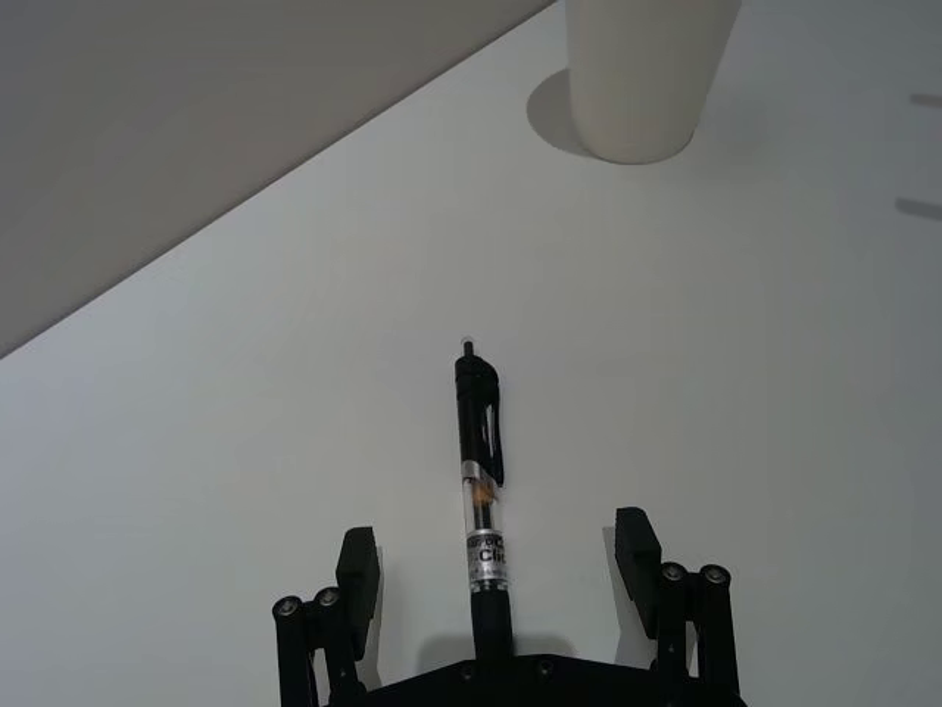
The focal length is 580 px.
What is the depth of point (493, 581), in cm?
15.8
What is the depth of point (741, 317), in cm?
22.3
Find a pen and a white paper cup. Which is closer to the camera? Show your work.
Pen: pixel (476, 376), depth ≈ 20.1 cm
White paper cup: pixel (645, 58), depth ≈ 23.5 cm
Compare the depths: 20.1 < 23.5
Closer to the camera: pen
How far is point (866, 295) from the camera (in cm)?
22.5
